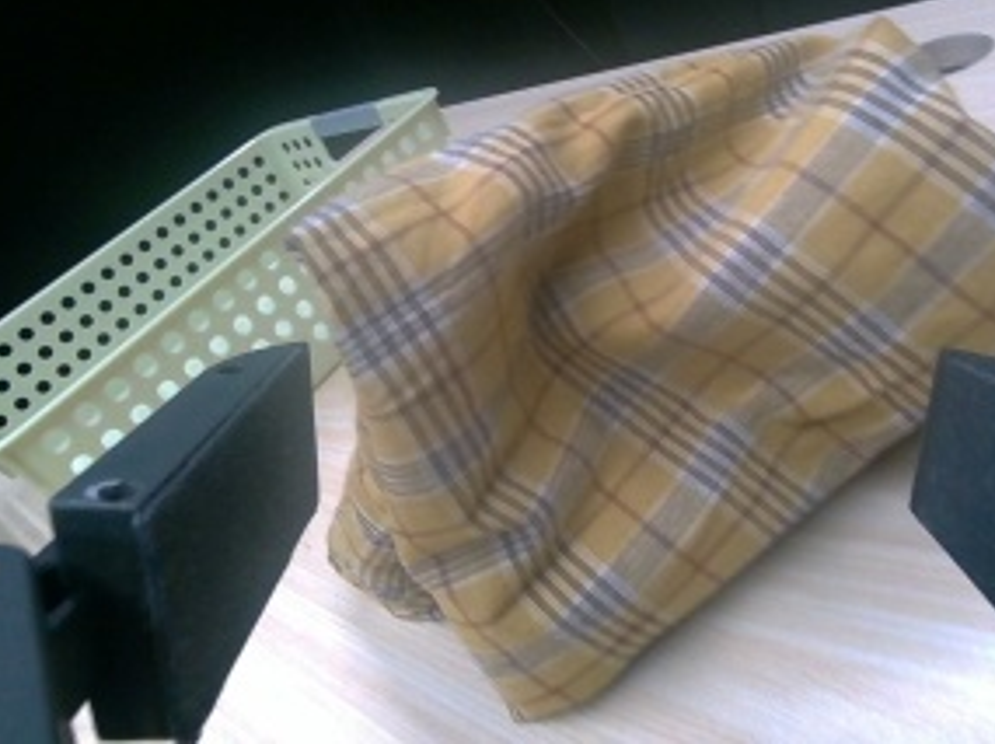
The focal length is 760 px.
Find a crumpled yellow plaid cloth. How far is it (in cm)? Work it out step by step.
Position in the image: (675, 288)
Opposite edges: (519, 120), (816, 504)
Size in pixels = √((816 − 519)² + (504 − 120)²) = 485 px
Physical size ≈ 12.4 cm
Depth = focal length × physical size ÷ size in pixels = 760 × 12.4 ÷ 485 = 19.4 cm
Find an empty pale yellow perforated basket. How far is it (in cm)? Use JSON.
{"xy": [151, 326], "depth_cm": 32.8}
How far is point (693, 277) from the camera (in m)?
0.182
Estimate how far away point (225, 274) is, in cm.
35.2
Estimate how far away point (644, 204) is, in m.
0.192
